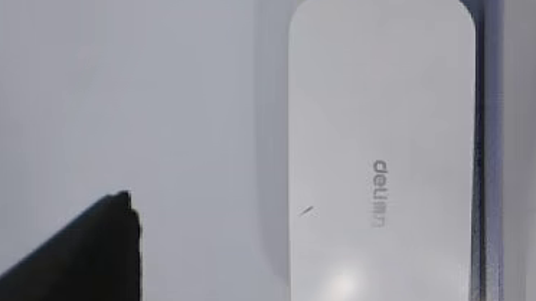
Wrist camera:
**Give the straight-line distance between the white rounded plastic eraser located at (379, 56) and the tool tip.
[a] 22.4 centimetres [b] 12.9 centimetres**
b

